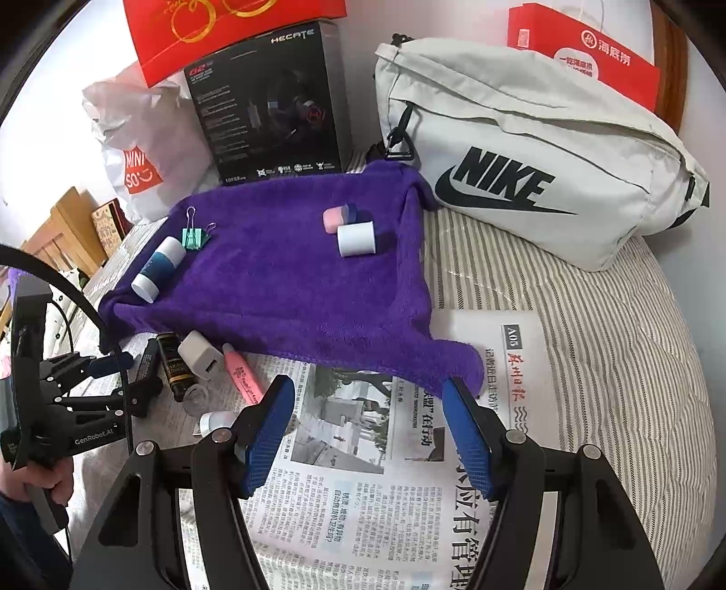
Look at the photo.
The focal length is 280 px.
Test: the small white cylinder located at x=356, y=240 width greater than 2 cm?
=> yes
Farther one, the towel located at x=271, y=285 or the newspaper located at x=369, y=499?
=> the towel
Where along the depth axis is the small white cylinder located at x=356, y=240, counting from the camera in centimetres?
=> about 23.7 cm
